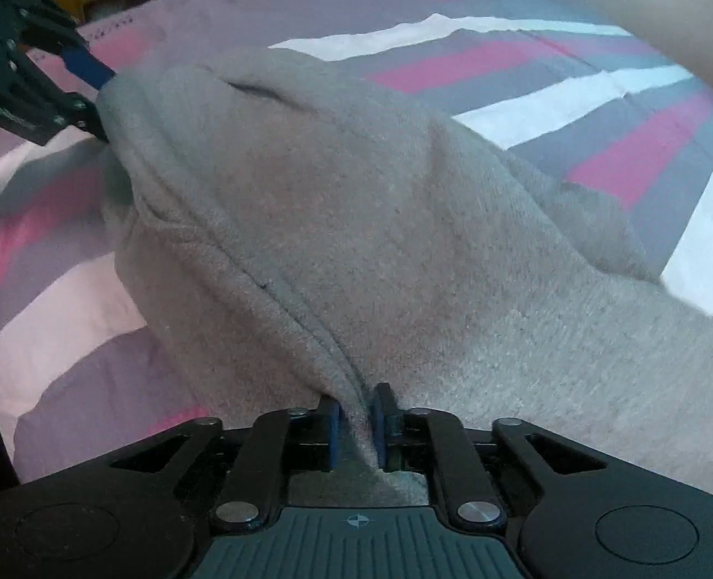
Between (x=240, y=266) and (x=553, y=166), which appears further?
(x=553, y=166)

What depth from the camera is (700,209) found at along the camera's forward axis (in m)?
0.266

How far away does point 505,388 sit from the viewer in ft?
0.452

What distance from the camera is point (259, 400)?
5.08 inches

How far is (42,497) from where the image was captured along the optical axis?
1.89 inches

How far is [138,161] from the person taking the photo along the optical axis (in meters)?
0.168

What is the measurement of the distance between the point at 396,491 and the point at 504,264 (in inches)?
3.88

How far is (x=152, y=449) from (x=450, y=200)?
0.500 feet

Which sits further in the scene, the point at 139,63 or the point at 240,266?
the point at 139,63

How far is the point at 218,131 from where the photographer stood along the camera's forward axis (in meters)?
0.198

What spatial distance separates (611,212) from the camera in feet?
0.671

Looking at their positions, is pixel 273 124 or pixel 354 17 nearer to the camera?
pixel 273 124

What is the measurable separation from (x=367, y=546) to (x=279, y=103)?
225 mm

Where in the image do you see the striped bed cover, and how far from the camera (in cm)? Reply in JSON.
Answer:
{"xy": [550, 58], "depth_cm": 42.2}

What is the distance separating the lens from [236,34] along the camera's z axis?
345mm

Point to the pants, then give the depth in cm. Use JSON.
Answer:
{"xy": [358, 217], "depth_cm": 17.4}

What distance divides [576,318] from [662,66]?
0.964 metres

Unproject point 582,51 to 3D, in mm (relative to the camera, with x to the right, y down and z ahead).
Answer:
(357, -377, 493)

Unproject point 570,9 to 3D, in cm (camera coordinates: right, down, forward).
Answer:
(55.8, -73.5, 77.2)
